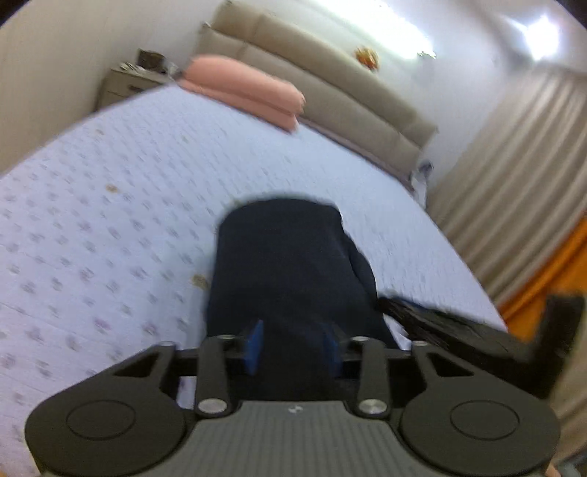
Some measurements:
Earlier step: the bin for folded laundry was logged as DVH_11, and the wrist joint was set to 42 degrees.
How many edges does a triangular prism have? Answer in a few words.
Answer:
Nine edges
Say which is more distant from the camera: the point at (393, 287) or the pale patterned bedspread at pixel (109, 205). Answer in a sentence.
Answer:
Checking the point at (393, 287) against the pale patterned bedspread at pixel (109, 205), the farther from the camera turns out to be the point at (393, 287).
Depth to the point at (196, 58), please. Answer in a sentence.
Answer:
From the lens, the point at (196, 58) is about 978 mm away.
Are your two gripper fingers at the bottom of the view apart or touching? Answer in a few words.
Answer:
They are apart.
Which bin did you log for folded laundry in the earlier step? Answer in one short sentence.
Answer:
The bin for folded laundry was DVH_11.
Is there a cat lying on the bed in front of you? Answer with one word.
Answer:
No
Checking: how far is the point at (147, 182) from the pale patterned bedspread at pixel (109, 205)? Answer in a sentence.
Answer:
The point at (147, 182) and the pale patterned bedspread at pixel (109, 205) are 98 mm apart.
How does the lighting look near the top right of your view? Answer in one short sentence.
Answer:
It is very bright, with glaring white patches of light.
